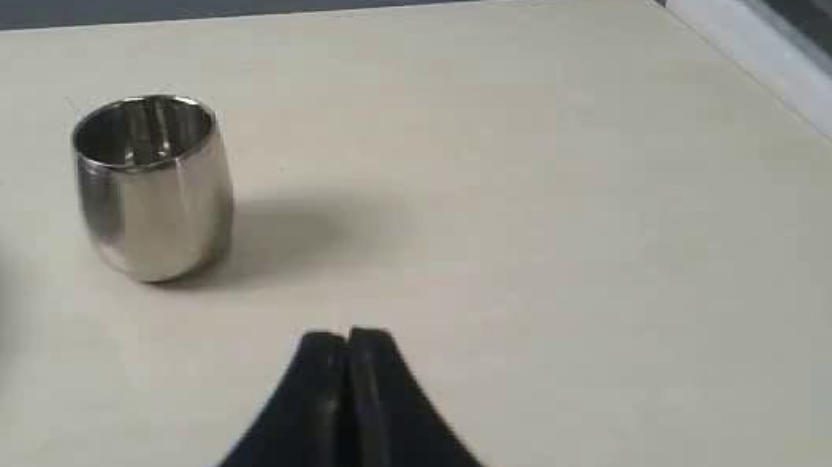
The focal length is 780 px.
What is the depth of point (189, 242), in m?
0.373
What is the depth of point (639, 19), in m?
0.646
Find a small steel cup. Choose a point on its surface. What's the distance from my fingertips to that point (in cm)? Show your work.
Where the fingertips would meet: pixel (346, 385), depth ≈ 12.0 cm
Small steel cup: pixel (186, 222), depth ≈ 36.5 cm
Forward = object depth − fingertip depth = 36.5 − 12.0 = 24.5 cm
Right of the fingertips ≈ -7.6 cm
Down from the fingertips ≈ -1.1 cm
Straight-line distance = √(forward² + right² + down²) = √(24.5² + (-7.6)² + (-1.1)²) = 25.7 cm
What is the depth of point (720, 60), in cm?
58.3
